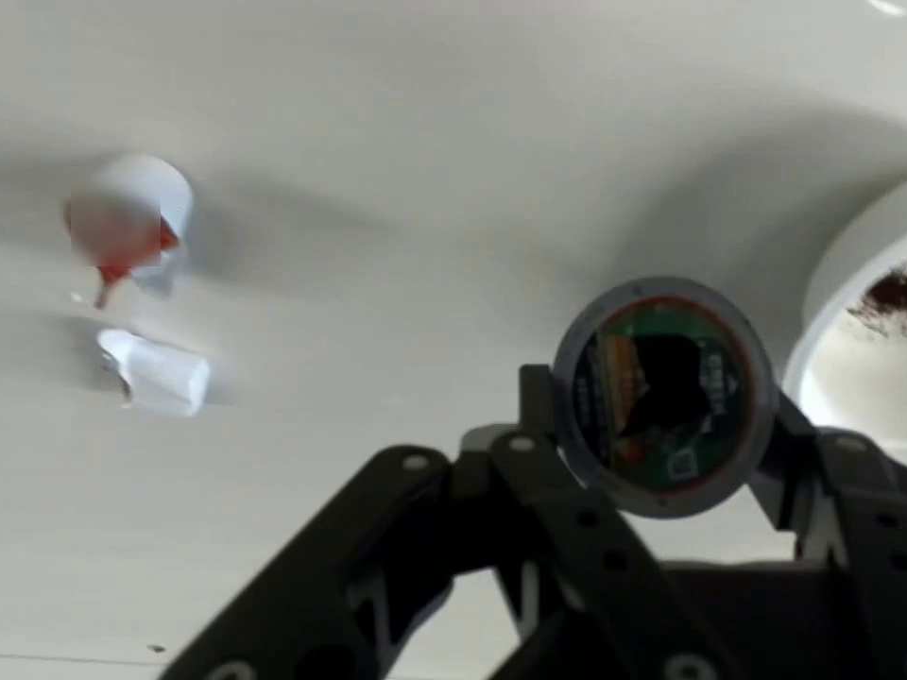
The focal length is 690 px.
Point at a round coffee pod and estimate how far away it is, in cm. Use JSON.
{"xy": [660, 472], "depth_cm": 14.5}
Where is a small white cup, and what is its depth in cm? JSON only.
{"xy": [161, 184], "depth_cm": 23.0}
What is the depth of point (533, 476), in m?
0.11
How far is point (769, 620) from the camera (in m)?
0.09
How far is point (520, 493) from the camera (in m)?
0.11
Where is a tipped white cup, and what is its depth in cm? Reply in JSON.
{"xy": [164, 377], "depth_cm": 28.5}
